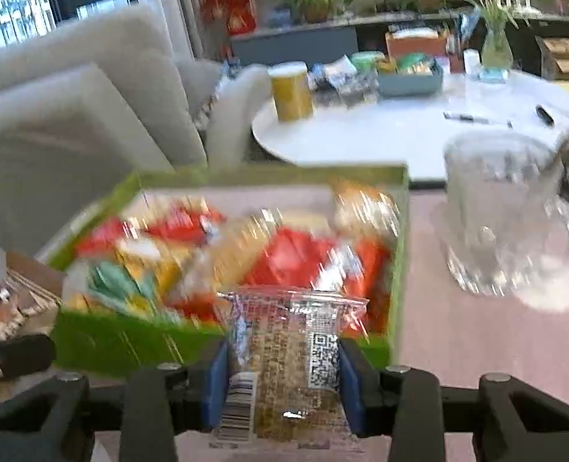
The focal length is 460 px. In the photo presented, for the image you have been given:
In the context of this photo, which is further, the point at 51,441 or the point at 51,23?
the point at 51,23

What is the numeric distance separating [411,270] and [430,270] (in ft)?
0.053

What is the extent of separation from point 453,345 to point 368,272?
0.084 m

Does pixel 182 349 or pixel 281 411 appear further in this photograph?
pixel 182 349

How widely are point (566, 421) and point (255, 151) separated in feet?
3.250

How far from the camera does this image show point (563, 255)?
0.339 meters

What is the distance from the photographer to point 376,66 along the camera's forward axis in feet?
3.485

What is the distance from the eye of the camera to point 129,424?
0.069 m

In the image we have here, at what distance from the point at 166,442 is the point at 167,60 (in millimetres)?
703

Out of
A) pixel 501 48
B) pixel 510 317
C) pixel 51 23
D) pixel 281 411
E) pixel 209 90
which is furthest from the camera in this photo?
pixel 51 23

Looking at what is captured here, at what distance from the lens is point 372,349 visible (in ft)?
0.733

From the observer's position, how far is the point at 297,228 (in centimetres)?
32.7

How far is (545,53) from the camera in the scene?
74.27 inches

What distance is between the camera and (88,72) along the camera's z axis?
554 millimetres

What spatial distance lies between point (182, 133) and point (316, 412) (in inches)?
27.50

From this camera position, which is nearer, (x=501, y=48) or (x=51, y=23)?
(x=501, y=48)

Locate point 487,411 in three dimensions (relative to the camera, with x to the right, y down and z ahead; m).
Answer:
(0.039, 0.034, 0.076)

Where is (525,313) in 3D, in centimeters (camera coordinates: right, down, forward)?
(17.8, 6.1, 30.1)

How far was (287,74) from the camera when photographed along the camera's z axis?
0.966m

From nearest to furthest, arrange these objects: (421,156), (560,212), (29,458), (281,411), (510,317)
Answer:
(29,458) → (281,411) → (560,212) → (510,317) → (421,156)

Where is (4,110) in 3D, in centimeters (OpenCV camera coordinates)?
(-41.2, -17.8, 56.6)

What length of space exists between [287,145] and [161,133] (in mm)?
277

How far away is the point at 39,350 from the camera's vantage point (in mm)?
164
